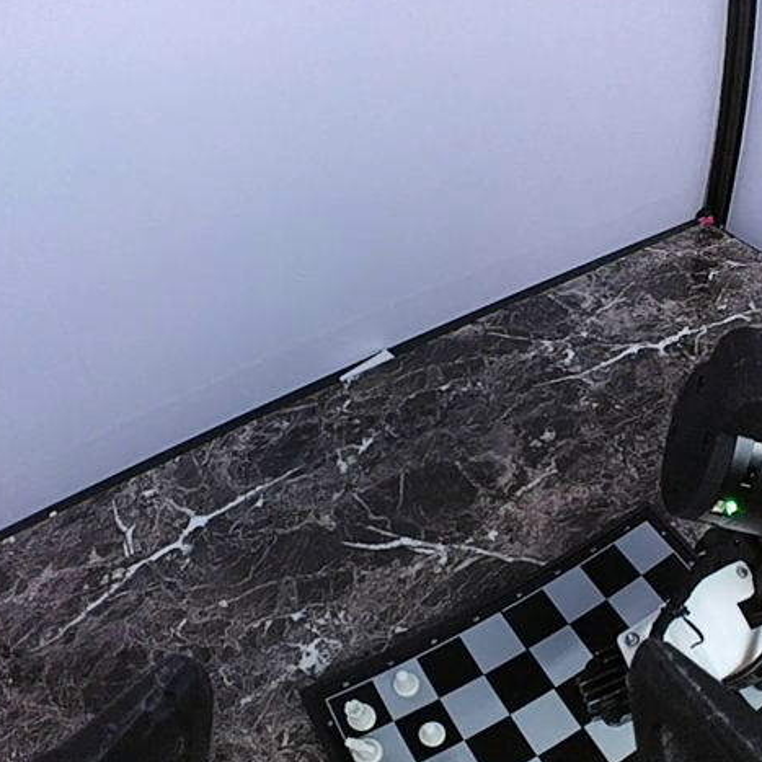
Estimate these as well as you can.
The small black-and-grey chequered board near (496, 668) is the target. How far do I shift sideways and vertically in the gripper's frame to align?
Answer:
52mm to the right / 202mm down
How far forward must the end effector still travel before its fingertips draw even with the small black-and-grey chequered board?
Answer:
158mm
